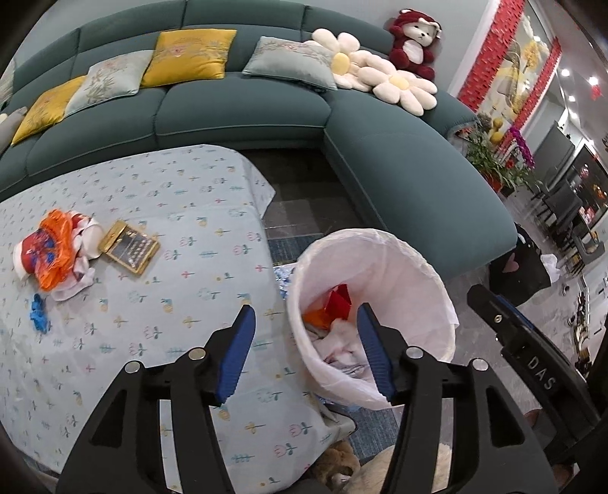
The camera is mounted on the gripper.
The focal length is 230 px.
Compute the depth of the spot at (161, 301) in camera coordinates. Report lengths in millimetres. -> About 234 millimetres from the camera.
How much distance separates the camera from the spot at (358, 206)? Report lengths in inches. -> 31.3 inches from the camera.
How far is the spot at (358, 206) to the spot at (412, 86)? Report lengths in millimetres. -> It's about 990 millimetres.
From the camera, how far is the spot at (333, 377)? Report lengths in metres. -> I'd estimate 0.197 metres.
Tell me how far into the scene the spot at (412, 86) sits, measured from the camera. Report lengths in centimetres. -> Depth: 106.5 centimetres.
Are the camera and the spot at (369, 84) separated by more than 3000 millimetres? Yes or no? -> No.
